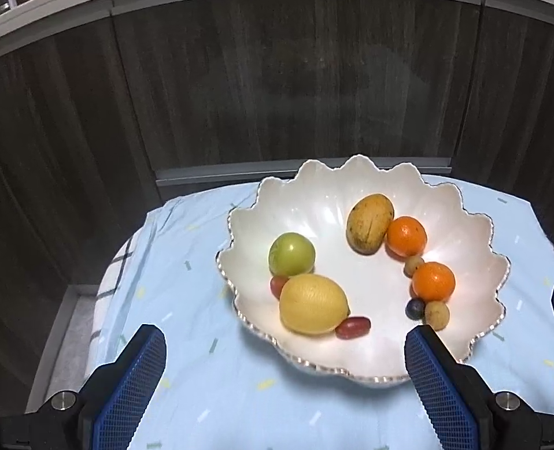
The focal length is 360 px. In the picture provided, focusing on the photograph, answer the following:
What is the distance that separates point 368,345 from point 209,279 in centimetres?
18.4

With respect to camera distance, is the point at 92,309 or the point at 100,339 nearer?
the point at 100,339

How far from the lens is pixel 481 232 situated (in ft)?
1.11

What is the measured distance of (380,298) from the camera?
0.35 meters

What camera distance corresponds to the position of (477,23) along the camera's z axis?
0.45m

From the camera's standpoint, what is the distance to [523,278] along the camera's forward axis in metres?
0.35

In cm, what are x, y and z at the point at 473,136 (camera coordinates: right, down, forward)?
(37.5, -17.2, 59.1)

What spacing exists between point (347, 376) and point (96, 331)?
271mm

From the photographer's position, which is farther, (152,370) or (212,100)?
(212,100)

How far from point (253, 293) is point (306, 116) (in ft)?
1.17

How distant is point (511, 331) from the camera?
0.30 m

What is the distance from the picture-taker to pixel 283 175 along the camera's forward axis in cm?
63.9

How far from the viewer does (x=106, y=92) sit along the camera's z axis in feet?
1.76

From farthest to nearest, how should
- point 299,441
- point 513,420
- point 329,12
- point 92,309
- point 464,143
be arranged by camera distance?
point 92,309, point 464,143, point 329,12, point 299,441, point 513,420

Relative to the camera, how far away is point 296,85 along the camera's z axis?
0.55 metres

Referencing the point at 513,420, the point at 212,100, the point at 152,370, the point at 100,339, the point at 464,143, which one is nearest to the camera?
the point at 513,420

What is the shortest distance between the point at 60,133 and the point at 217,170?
0.33 m

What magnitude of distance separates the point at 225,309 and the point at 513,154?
64.6 cm

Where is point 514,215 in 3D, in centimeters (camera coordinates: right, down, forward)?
(33.3, -1.6, 42.0)

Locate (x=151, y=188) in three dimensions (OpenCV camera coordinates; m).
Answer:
(-0.252, -0.075, 0.679)

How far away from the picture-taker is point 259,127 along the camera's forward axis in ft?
1.96

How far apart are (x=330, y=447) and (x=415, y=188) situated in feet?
1.00

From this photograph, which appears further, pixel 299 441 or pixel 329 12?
pixel 329 12
